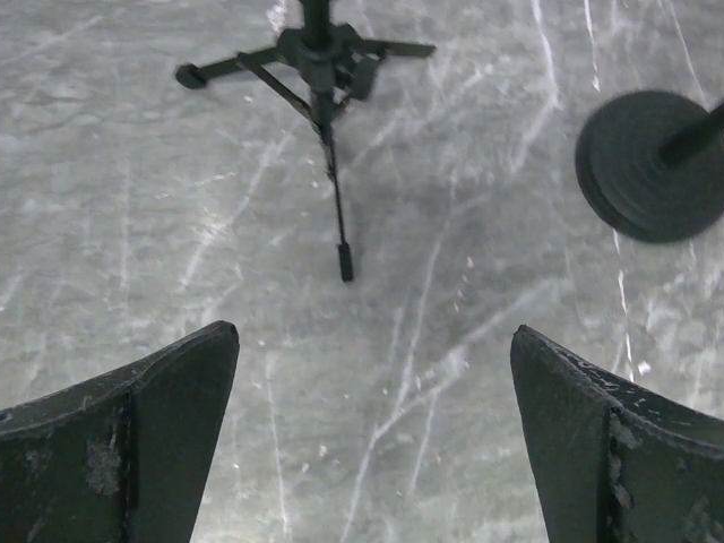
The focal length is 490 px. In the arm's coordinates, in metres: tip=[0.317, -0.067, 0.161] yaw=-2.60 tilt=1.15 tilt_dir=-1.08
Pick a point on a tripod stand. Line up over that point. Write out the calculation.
Tripod stand: pixel (319, 51)
Where the gripper would land: (355, 368)
Offset right in the image ~ -0.024 m
Offset up in the image ~ 0.142 m
Image right, in the arm's axes = (cos(yaw), sin(yaw)) = (cos(-2.60), sin(-2.60)) = (-0.857, -0.516)
Image up, in the arm's axes = (-sin(yaw), cos(yaw)) = (0.516, -0.857)
Move = offset right * image right + offset up * image up = -0.024 * (-0.857, -0.516) + 0.142 * (0.516, -0.857) = (0.094, -0.109) m
Target = tip + move = (0.317, -0.067) + (0.094, -0.109) = (0.411, -0.176) m
Length of the move = sqrt(0.094**2 + (-0.109)**2) = 0.144 m
Lined up to begin with (within 0.02 m)? 0.144 >= 0.02, so no
